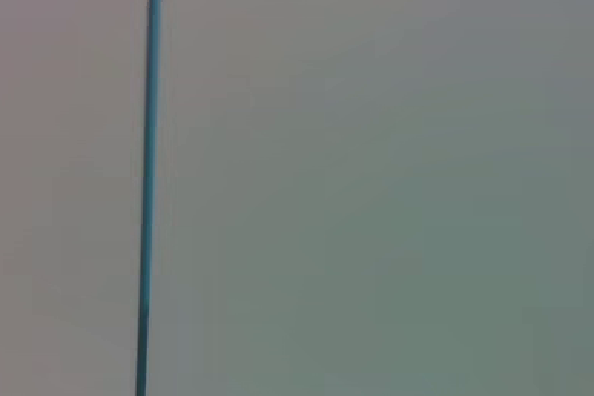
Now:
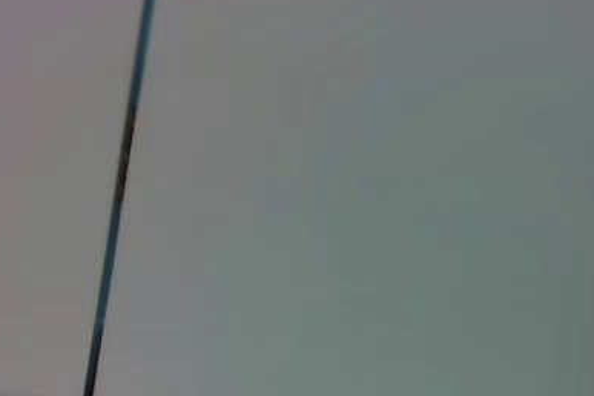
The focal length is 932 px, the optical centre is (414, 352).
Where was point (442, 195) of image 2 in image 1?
out of view
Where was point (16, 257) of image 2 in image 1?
out of view
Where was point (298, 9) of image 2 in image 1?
[278, 348]
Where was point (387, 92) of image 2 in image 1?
out of view
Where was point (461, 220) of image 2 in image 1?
out of view
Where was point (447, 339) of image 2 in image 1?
out of view
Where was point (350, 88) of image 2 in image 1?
out of view
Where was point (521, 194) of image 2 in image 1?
out of view
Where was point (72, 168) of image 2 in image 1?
out of view
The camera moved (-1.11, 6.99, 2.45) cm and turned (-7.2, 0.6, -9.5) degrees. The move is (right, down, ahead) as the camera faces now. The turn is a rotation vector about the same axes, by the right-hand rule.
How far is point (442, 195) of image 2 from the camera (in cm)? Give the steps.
Match in image 1: out of view, so can't triangulate
Depth ≈ 39.0 cm
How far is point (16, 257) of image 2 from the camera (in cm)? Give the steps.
Match in image 1: out of view, so can't triangulate
Depth ≈ 38.0 cm
